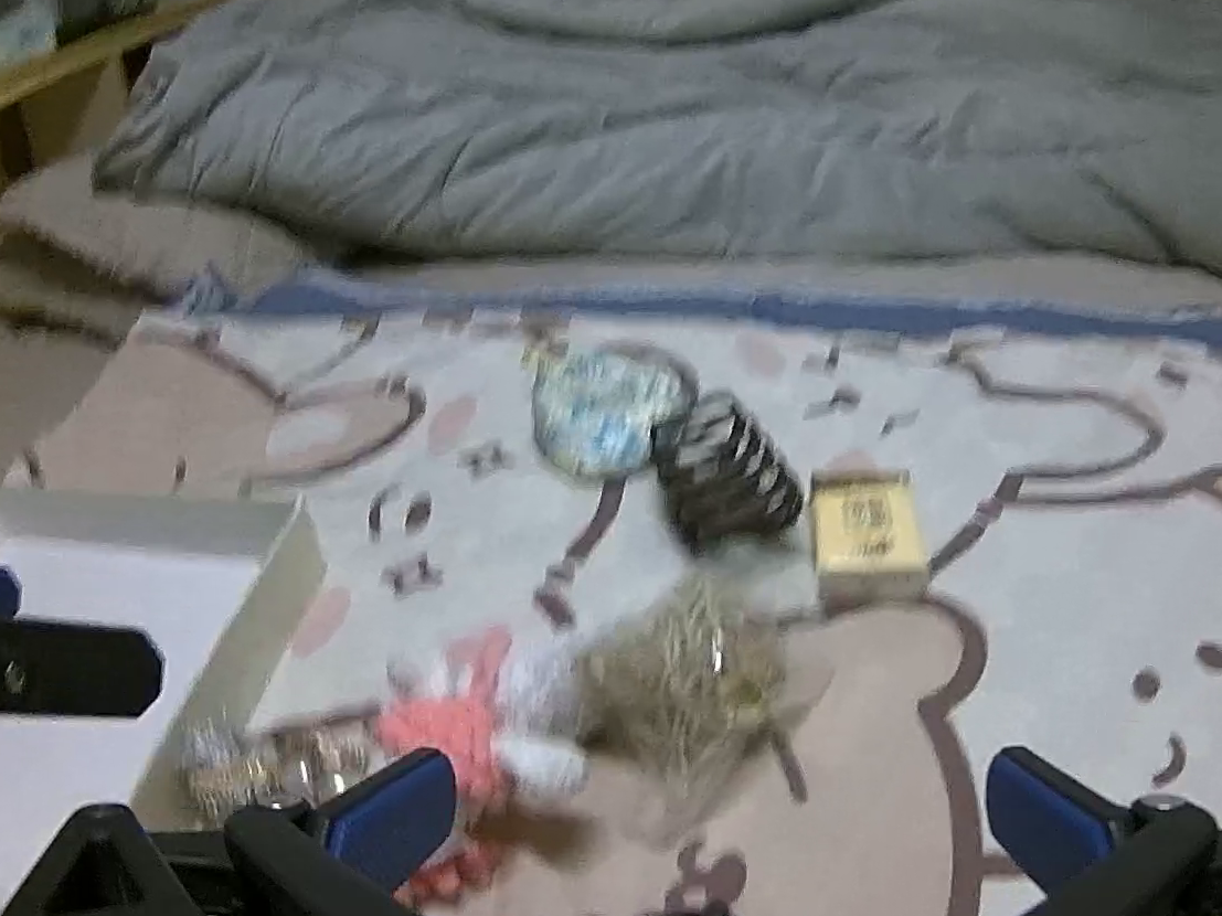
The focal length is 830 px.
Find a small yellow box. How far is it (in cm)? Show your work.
Pixel: (864, 536)
Opposite edges: (810, 544), (918, 527)
Size in the image = sqrt((918 - 810)**2 + (544 - 527)**2) = 109 px
Real size ~ 5.4 cm
Depth = focal length * real size / size in the image = 830 * 5.4 / 109 = 41.1 cm
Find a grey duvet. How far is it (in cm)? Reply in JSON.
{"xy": [820, 115], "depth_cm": 71.5}
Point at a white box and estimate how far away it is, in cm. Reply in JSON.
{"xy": [148, 581], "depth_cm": 40.1}
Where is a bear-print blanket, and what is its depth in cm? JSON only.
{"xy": [1205, 622], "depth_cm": 35.8}
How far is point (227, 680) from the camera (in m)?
0.319
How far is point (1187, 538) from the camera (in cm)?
40.0
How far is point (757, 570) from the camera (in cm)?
40.6
